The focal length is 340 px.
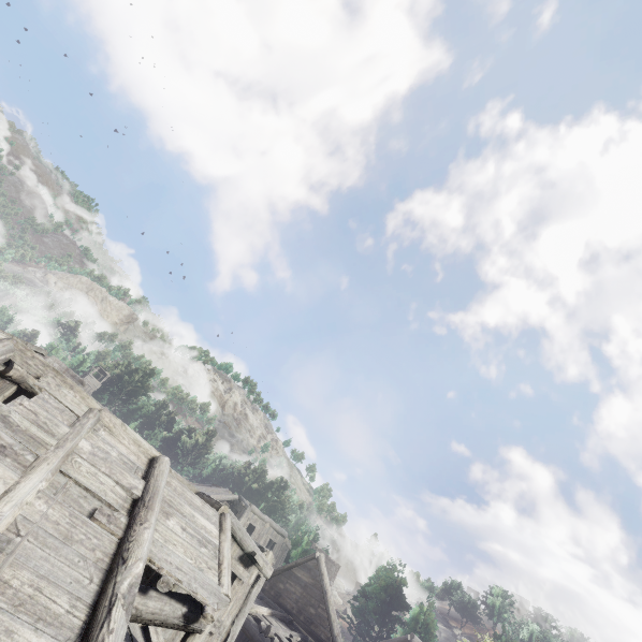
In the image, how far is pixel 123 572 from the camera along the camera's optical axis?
213 inches

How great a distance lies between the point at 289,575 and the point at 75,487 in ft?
55.3

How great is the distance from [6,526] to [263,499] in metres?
83.2

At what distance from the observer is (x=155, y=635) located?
7857 mm

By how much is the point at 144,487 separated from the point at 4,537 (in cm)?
323

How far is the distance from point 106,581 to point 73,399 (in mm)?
4475

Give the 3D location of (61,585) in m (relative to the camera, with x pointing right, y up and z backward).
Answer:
(-3.74, -3.82, -4.78)

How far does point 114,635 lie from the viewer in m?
4.50

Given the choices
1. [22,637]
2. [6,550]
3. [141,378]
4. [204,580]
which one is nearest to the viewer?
[22,637]

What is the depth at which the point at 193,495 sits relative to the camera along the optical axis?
365 inches

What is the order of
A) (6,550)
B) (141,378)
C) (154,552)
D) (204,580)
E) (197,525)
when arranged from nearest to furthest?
(6,550), (154,552), (204,580), (197,525), (141,378)

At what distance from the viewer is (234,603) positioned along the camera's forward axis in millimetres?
9465

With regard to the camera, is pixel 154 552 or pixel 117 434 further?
pixel 117 434

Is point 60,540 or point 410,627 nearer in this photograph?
point 60,540

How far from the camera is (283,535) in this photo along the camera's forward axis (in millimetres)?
28311

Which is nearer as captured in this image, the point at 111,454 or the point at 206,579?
the point at 206,579

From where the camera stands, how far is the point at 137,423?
71570 millimetres

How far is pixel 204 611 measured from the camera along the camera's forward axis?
6.65 metres

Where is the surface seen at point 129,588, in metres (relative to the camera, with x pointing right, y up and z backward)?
(-3.07, -4.29, -5.32)

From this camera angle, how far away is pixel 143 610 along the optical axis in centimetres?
631

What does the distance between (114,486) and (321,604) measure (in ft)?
46.9

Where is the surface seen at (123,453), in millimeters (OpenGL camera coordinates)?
(-4833, -3269, -8232)

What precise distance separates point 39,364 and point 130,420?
82120 mm
